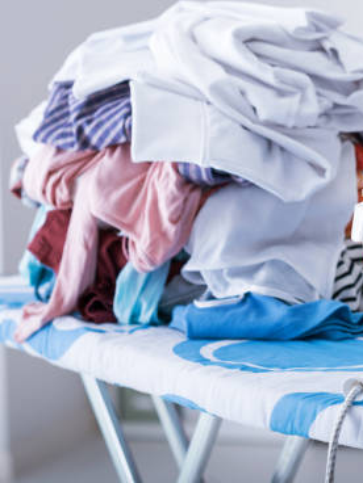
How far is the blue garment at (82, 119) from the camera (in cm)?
227.2
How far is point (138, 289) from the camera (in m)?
2.25
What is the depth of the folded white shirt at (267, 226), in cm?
219.8
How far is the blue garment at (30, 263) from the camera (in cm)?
239.1
